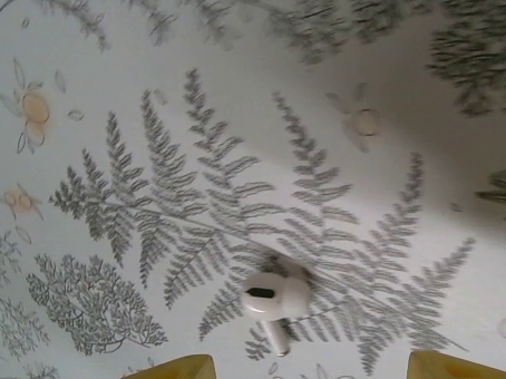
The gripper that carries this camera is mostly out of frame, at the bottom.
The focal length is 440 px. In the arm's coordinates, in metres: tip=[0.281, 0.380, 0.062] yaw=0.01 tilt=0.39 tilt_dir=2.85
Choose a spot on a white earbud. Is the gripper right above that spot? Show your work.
White earbud: at (272, 297)
Spot straight below the gripper: (366, 274)
Offset right in the picture: about -0.026 m
Offset up in the picture: about -0.007 m
Picture right, in the arm's axes = (cos(yaw), sin(yaw)) = (cos(0.01), sin(0.01)) = (1.000, 0.010)
Picture up, in the arm's axes = (-sin(yaw), cos(yaw)) = (-0.010, 1.000)
Move = offset right * picture right + offset up * picture up = -0.026 * (1.000, 0.010) + (-0.007) * (-0.010, 1.000) = (-0.026, -0.007) m
Goal = tip + move = (0.281, 0.380) + (-0.026, -0.007) = (0.255, 0.373) m
Distance to move = sqrt((-0.026)^2 + (-0.007)^2) = 0.027 m
Lined up (within 0.02 m)? 0.027 >= 0.02, so no
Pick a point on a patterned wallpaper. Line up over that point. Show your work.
Patterned wallpaper: at (412, 120)
Spot straight below the gripper: (366, 274)
Offset right in the picture: about 0.012 m
Offset up in the picture: about 0.048 m
Picture right, in the arm's axes = (cos(yaw), sin(yaw)) = (cos(0.01), sin(0.01)) = (1.000, 0.010)
Picture up, in the arm's axes = (-sin(yaw), cos(yaw)) = (-0.010, 1.000)
Move = offset right * picture right + offset up * picture up = 0.012 * (1.000, 0.010) + 0.048 * (-0.010, 1.000) = (0.012, 0.048) m
Goal = tip + move = (0.281, 0.380) + (0.012, 0.048) = (0.293, 0.428) m
Distance to move = sqrt(0.012^2 + 0.048^2) = 0.049 m
Already lined up (within 0.02 m)? 0.049 >= 0.02, so no
